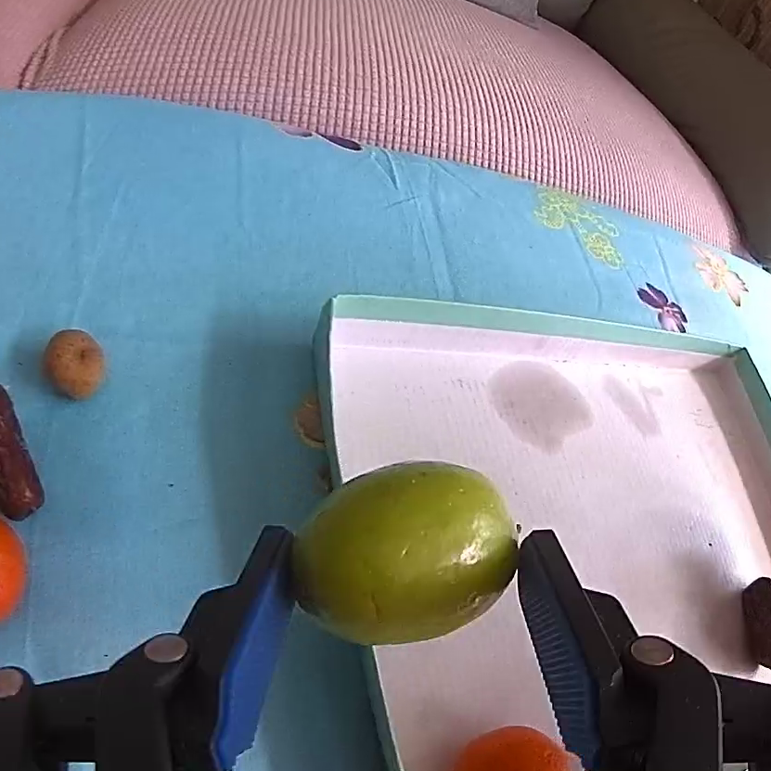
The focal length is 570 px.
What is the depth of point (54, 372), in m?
0.177
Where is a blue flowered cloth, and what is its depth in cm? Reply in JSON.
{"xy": [133, 258], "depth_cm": 22.9}
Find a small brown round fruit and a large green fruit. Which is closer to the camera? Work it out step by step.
Small brown round fruit: at (74, 365), depth ≈ 17.9 cm
Large green fruit: at (406, 552), depth ≈ 10.0 cm
Compare the depths: 10.0 < 17.9
Closer to the camera: large green fruit
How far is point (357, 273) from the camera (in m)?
0.275
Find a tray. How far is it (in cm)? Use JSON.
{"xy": [760, 406], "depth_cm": 32.4}
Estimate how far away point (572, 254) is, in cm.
36.0
